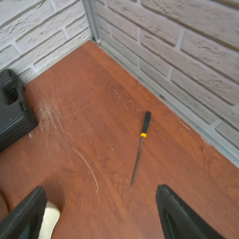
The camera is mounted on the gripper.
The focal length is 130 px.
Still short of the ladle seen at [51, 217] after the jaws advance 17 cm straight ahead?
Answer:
Nope.
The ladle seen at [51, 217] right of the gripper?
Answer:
Nope.
